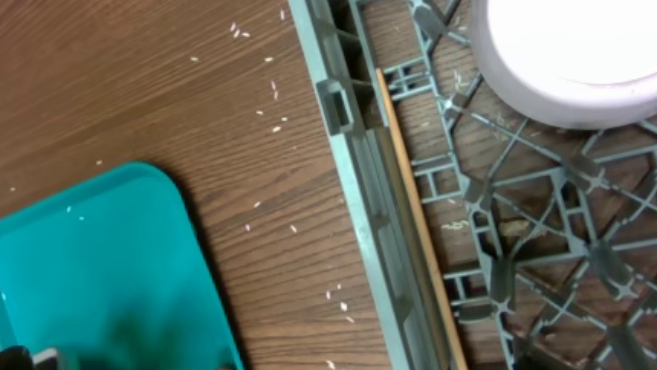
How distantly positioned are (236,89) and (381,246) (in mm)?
193

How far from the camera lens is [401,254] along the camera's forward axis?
29.7cm

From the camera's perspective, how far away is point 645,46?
222mm

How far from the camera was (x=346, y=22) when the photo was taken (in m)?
0.341

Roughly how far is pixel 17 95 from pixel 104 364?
28.8 cm

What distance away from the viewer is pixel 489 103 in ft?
1.088

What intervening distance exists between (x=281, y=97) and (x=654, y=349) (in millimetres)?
292

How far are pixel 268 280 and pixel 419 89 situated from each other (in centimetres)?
18.9

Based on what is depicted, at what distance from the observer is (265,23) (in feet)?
1.235

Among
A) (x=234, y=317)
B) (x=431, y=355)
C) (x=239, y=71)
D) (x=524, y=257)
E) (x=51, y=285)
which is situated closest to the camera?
(x=431, y=355)

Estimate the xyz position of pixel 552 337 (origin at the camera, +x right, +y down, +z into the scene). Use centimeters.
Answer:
(14.4, 9.9, 33.6)

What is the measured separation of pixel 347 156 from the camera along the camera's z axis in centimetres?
26.2

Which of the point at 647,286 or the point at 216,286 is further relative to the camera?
the point at 216,286

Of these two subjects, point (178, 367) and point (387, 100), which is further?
point (178, 367)

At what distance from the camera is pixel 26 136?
1.557 feet

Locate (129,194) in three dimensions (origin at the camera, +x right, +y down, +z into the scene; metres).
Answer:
(-0.182, 0.009, 0.434)

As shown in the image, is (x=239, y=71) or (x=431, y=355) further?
(x=239, y=71)

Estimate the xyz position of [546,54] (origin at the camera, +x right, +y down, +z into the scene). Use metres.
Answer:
(0.096, -0.058, 0.233)

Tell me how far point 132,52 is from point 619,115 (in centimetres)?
36.3

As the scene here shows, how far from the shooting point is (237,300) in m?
0.413

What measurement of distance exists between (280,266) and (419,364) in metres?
0.151

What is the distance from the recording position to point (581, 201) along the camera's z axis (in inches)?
12.25

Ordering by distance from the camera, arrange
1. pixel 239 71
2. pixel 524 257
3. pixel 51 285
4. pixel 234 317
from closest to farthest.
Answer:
pixel 524 257 → pixel 239 71 → pixel 234 317 → pixel 51 285
